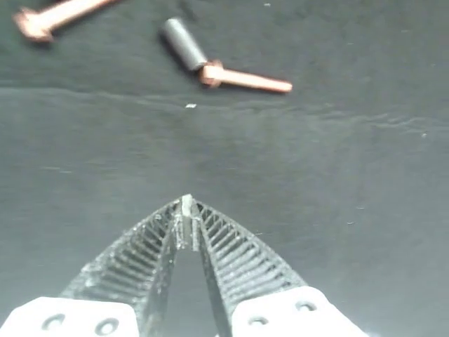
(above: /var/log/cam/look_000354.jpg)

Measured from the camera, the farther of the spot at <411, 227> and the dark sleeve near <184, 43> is the spot at <411, 227>.
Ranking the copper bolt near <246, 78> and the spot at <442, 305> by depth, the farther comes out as the spot at <442, 305>.
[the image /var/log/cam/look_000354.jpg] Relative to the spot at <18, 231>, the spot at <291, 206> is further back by 0.05 meters.
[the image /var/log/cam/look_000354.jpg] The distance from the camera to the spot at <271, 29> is 0.25 meters.
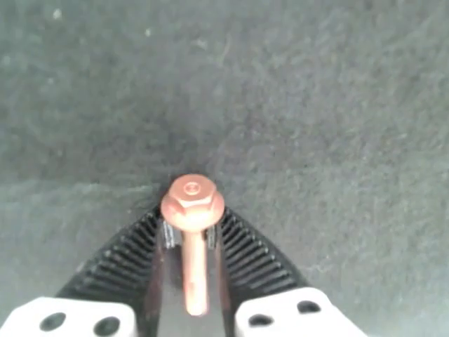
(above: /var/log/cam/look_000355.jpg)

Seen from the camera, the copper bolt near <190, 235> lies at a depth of 0.12 meters.
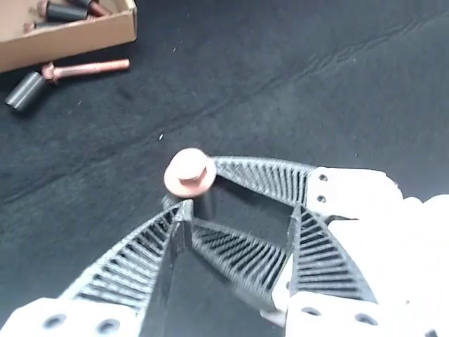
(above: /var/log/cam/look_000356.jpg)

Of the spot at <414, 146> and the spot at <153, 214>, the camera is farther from the spot at <414, 146>.
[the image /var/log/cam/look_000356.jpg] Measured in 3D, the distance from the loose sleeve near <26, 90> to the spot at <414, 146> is 0.39 meters.
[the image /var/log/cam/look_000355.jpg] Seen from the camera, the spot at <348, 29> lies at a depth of 0.09 meters.
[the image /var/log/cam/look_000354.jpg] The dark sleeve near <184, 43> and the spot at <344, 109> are 0.15 meters apart.
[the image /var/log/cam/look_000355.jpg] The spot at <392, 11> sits 0.08 meters from the camera.
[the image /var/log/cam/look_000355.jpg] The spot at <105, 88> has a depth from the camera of 0.10 meters.
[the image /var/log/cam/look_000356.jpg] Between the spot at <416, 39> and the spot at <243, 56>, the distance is 0.24 meters.
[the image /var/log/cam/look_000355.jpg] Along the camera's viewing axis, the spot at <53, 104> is 0.10 meters out.
